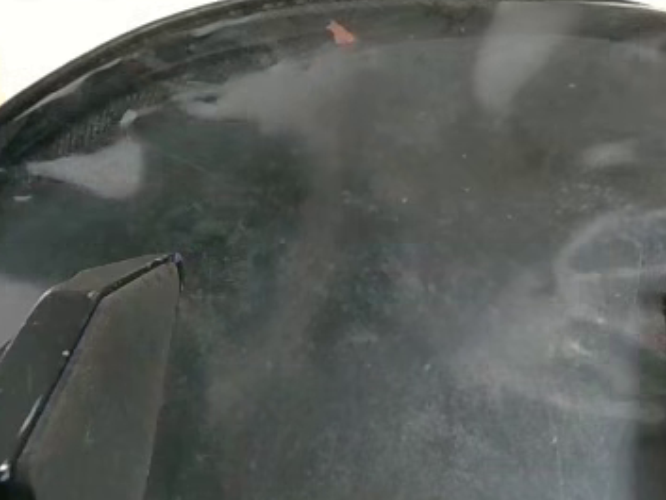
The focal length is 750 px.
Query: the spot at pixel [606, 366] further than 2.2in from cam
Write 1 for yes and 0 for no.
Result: 1
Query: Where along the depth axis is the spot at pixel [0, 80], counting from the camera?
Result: about 7.2in
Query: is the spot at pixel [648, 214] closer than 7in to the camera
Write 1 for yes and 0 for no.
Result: 1
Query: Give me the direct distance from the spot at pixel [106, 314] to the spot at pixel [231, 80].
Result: about 3.0in
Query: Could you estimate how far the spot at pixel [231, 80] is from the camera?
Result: about 5.7in
